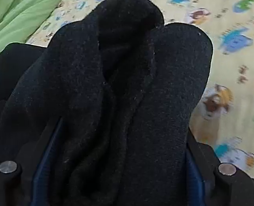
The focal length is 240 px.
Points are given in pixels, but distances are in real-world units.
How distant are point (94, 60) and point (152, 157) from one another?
51 millimetres

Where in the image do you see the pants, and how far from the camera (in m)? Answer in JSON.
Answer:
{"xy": [119, 97], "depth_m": 0.118}

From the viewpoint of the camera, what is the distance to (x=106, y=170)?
0.11 m

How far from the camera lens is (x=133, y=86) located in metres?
0.12

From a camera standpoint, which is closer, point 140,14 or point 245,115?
point 140,14

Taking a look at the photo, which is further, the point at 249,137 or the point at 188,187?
the point at 249,137

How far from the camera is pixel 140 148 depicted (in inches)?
4.19

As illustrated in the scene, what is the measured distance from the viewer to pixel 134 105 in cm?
11.3

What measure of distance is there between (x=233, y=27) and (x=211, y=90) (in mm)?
78

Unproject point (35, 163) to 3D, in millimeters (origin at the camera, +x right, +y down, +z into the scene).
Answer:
(-33, 24, 85)

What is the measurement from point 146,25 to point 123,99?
4.3cm

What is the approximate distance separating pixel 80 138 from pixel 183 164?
0.05 meters

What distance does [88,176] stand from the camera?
0.11 metres

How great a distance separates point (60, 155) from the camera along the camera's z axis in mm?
104

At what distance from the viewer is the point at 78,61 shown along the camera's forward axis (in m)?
0.11

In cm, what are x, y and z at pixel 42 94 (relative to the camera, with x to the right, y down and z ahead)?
(-4.3, -0.3, 11.8)

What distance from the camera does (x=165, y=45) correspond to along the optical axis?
12.3 centimetres

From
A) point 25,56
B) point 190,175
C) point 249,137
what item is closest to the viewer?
point 190,175
